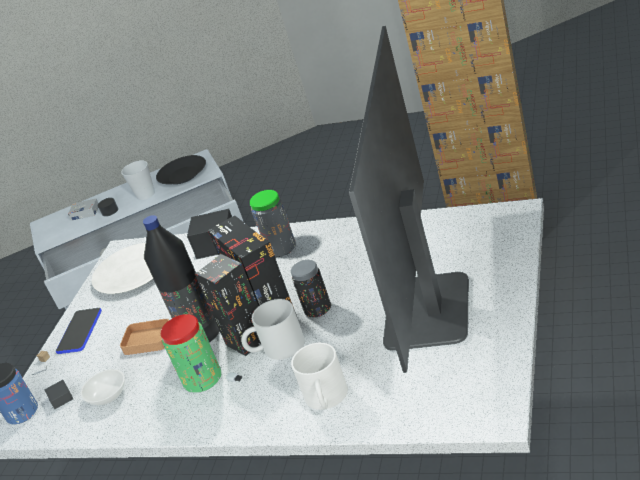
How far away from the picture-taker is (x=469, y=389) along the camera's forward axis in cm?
173.4

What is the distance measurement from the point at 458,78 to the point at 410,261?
4.540 ft

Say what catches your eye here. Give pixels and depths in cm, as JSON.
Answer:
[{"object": "box", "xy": [229, 301], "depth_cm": 191.3}]

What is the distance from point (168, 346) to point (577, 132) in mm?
2508

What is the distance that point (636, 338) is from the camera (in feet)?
9.363

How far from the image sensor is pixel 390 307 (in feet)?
5.155

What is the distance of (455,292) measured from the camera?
195.4 cm

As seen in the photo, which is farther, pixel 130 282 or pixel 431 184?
pixel 431 184

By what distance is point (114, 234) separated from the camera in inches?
123.67

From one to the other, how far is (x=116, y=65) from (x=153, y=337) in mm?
2258

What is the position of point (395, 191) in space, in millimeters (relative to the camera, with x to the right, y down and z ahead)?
(140, -90, 1763)

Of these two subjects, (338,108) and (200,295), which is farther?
(338,108)

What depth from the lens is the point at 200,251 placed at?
7.634ft

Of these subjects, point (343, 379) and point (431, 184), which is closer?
point (343, 379)

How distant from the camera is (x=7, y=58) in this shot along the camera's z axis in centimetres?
393.1

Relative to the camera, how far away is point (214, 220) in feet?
7.635

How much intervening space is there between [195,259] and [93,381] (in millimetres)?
447

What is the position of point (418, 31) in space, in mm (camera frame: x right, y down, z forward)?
(309, -654, 2981)
